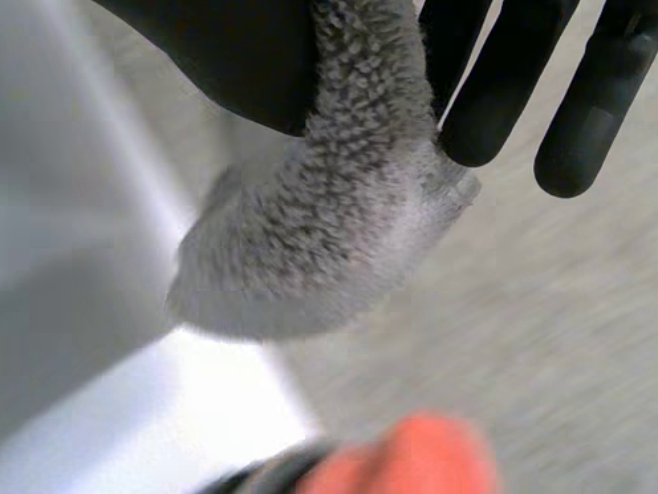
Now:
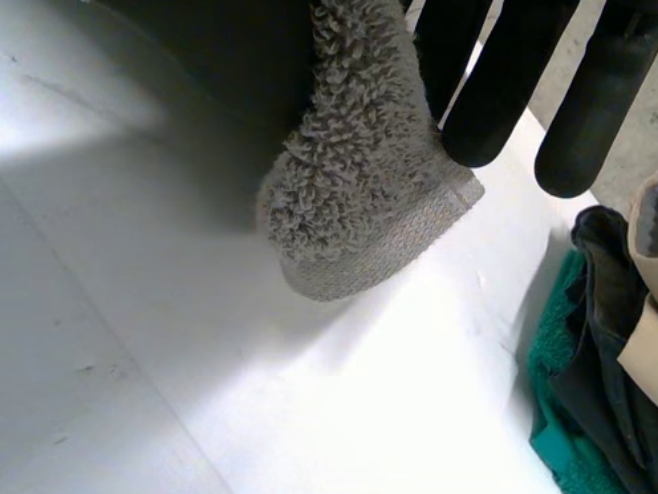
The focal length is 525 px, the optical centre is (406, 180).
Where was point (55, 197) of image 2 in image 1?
out of view
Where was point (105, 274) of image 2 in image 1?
out of view
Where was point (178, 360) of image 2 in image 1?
out of view
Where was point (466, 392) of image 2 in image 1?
out of view
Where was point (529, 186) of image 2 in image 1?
[194, 421]
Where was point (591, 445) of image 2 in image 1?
out of view
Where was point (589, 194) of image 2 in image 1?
[296, 400]
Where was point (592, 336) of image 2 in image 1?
out of view
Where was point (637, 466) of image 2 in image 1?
out of view
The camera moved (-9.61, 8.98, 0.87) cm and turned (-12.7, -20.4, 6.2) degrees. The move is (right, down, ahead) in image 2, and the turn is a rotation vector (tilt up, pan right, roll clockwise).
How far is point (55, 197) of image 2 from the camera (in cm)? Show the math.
In image 1: out of view, so can't triangulate
Depth ≈ 13.9 cm
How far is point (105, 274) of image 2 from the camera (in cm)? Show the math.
In image 1: out of view, so can't triangulate
Depth ≈ 13.7 cm
